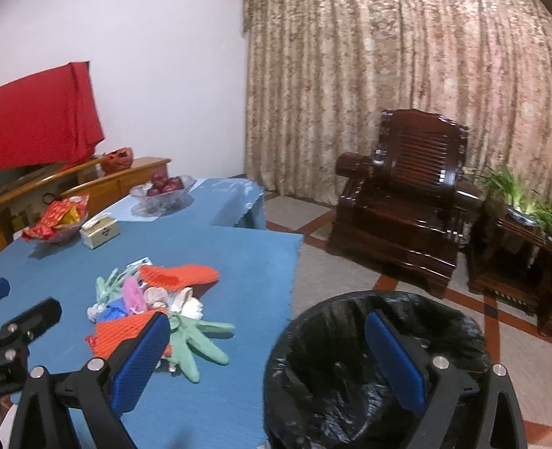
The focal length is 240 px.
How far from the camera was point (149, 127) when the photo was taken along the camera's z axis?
1.728m

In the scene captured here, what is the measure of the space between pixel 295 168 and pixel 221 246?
1.998 m

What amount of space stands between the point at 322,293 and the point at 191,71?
2184 millimetres

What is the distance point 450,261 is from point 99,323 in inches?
55.57

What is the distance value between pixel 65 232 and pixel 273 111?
228.4cm

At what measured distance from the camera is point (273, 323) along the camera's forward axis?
1.256 ft

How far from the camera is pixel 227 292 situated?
45.3 centimetres

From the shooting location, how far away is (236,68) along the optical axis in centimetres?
229.1

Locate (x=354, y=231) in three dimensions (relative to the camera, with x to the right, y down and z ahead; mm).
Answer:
(458, 34, 1370)

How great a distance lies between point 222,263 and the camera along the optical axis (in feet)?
1.784

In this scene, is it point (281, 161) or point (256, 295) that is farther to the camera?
point (281, 161)

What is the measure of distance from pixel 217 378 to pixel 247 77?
9.566 ft

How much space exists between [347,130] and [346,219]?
3.541ft

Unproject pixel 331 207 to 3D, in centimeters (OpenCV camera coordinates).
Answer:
(53.6, -16.7, 232.4)

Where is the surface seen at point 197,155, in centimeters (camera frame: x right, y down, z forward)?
(-76.6, -69.1, 223.7)

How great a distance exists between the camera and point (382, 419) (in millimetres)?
297

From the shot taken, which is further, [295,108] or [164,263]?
[295,108]

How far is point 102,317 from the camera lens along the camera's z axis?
310mm

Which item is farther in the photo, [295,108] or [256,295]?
[295,108]

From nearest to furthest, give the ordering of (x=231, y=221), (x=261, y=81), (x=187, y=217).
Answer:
(x=187, y=217)
(x=231, y=221)
(x=261, y=81)

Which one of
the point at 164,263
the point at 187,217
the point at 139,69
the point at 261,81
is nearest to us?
the point at 164,263

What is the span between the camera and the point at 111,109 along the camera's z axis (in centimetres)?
138.5

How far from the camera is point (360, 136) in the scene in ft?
6.474
